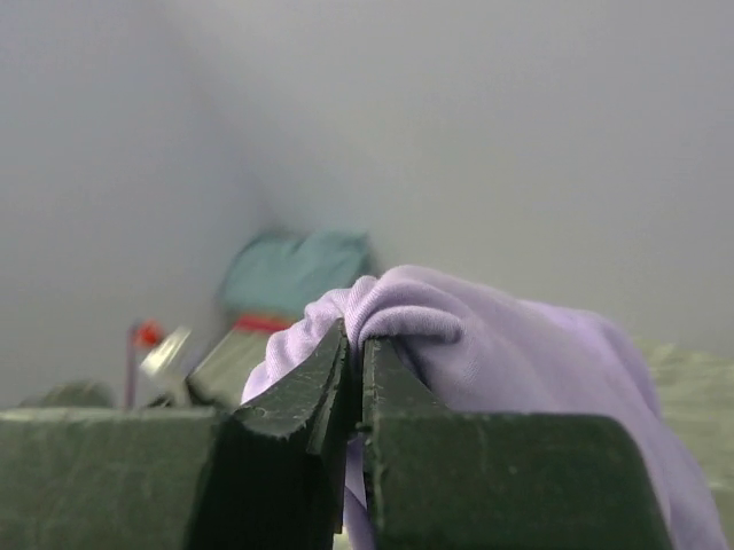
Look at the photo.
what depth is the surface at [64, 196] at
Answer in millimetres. 718 millimetres
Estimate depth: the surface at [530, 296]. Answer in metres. 0.784 metres
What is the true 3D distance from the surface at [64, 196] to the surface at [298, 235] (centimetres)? 47.5 centimetres
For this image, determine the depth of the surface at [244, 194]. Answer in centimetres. 101.2 centimetres
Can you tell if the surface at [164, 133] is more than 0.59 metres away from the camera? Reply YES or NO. YES
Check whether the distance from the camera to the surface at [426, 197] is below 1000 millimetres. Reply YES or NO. YES
